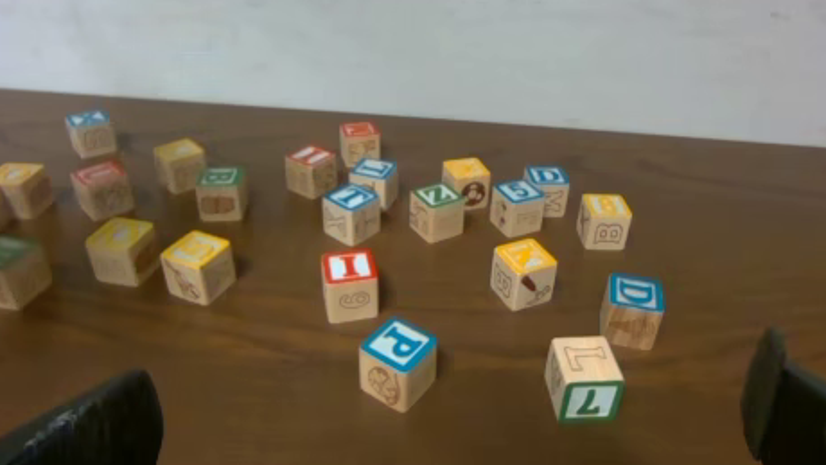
<question>Determine whether the cube at (401, 347) is narrower than 5.2 cm.</question>
<answer>Yes</answer>
<question>Give me the range from the camera to the cube at (401, 347).</question>
<answer>29.3 cm</answer>
